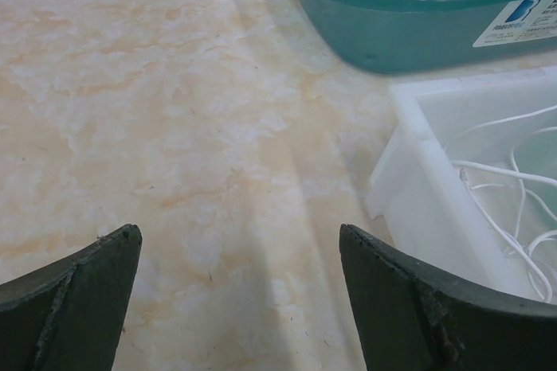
How far is the white plastic bin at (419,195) from where the fingertips are? No need to be exact.
4 inches.
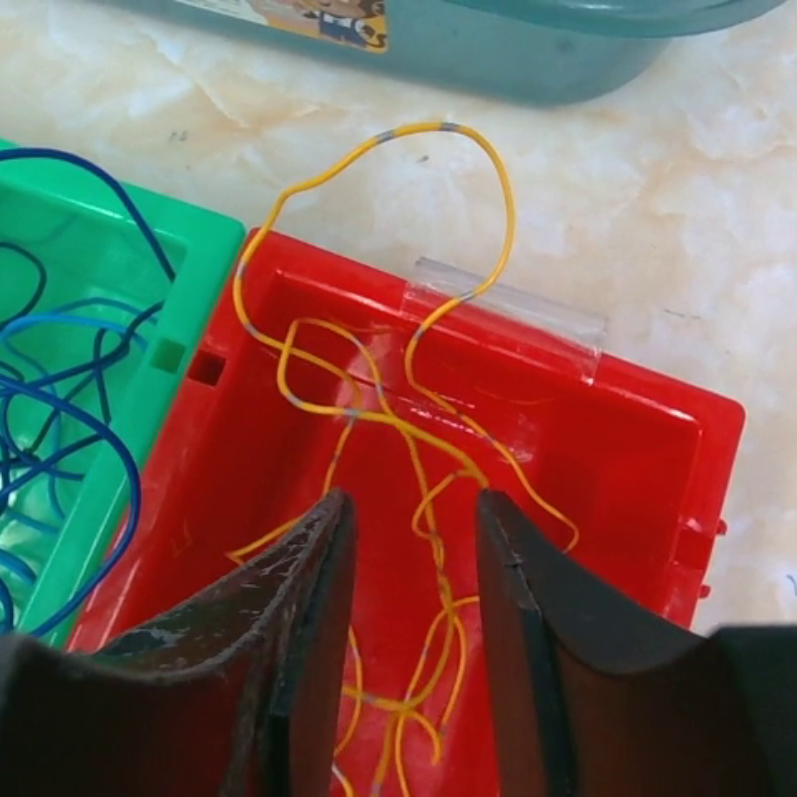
How far is the red plastic bin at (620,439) from where the fingertips are? No need to be exact.
2 inches.
